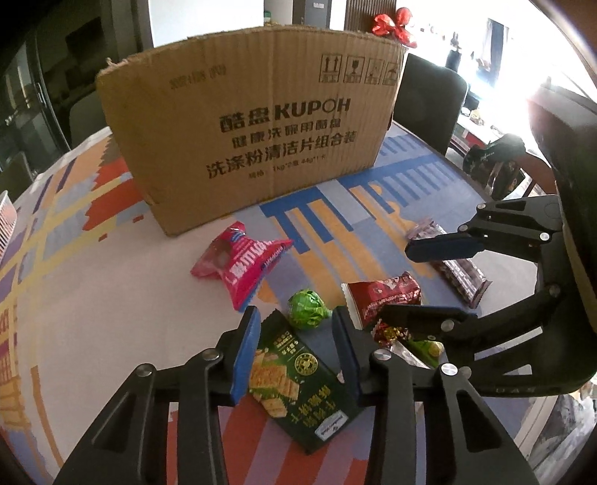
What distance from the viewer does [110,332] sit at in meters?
0.134

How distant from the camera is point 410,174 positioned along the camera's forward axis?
0.811 ft

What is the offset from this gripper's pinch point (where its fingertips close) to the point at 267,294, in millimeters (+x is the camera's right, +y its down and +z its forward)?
(-20, -6, 31)

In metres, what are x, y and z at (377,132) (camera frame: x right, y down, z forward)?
(0.081, -0.120, 0.194)

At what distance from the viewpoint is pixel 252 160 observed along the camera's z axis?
0.527 ft

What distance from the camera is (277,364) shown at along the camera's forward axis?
126 millimetres

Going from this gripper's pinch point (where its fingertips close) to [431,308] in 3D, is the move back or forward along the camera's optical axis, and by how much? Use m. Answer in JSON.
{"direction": "back", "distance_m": 0.028}

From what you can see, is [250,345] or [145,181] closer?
[250,345]

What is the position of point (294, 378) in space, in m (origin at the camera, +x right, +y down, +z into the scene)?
(-0.001, 0.073, 0.121)

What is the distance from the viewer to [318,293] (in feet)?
0.535

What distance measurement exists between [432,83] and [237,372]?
30.77 inches

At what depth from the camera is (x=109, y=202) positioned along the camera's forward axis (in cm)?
21.1

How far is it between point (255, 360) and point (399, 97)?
76.9 centimetres

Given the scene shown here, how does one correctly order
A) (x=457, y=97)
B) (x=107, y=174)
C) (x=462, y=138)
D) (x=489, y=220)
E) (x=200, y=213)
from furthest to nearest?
(x=462, y=138) → (x=457, y=97) → (x=107, y=174) → (x=200, y=213) → (x=489, y=220)

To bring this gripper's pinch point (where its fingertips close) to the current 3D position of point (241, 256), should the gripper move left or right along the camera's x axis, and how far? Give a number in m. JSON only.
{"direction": "left", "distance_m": 0.032}

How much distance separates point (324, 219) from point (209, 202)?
9.9 cm

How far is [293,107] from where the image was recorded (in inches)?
5.37

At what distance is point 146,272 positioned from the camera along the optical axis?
165mm

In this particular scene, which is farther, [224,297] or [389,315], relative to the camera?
[224,297]

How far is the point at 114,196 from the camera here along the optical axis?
0.711ft

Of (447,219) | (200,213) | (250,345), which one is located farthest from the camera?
(447,219)

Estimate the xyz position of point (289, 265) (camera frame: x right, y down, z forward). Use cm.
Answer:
(-0.5, 0.9, 17.5)

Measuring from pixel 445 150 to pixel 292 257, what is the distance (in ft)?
2.097

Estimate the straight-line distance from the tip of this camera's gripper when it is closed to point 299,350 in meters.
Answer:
0.024

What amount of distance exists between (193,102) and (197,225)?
0.108 m

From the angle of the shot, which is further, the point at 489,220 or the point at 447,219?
the point at 447,219

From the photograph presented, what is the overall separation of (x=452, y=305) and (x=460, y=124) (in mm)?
2001
